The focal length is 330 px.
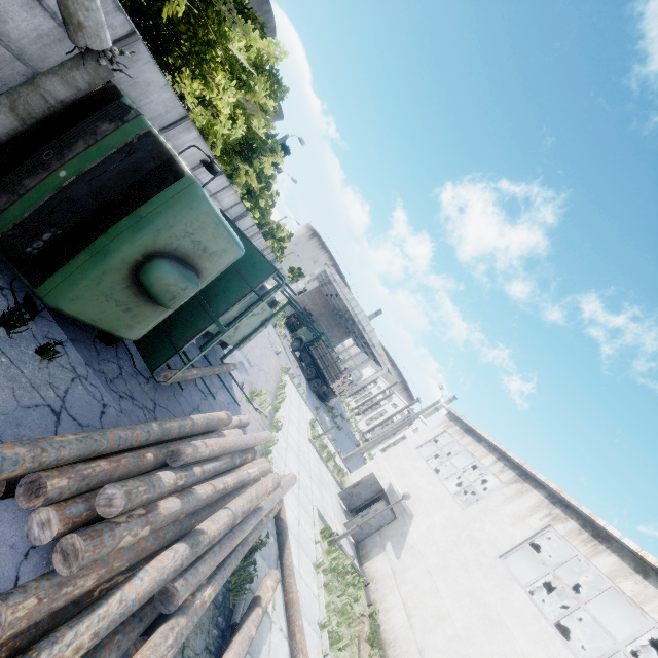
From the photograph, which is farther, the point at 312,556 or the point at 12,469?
the point at 312,556

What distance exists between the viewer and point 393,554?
44.1 ft

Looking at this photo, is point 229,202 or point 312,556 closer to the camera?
point 312,556

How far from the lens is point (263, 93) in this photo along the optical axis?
12328mm

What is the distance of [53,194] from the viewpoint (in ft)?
15.6

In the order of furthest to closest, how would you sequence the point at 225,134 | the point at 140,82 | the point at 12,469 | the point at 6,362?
the point at 225,134, the point at 140,82, the point at 6,362, the point at 12,469

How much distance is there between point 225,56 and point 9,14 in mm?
7380

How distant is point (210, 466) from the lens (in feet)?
19.1

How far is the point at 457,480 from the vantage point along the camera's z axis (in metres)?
20.8

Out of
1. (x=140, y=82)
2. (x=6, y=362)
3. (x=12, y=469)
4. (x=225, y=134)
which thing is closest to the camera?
(x=12, y=469)

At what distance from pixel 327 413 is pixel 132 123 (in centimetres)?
3100

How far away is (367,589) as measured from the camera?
12.7 meters

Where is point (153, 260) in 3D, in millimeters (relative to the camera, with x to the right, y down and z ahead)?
(-2693, -1050, 5055)

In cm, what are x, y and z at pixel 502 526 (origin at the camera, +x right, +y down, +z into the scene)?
(632, 722, 1200)

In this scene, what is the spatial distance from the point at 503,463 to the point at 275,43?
19.4m

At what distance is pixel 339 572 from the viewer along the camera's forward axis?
34.7 ft

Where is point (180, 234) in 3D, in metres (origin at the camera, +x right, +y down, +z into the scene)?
(-2.33, -1.48, 5.16)

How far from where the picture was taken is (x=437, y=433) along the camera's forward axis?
19.2 m

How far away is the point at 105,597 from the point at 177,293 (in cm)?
401

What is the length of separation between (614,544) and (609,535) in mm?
255

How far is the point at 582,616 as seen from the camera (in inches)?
770

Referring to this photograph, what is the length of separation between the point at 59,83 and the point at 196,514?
6.59m

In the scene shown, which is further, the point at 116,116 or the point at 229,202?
the point at 229,202
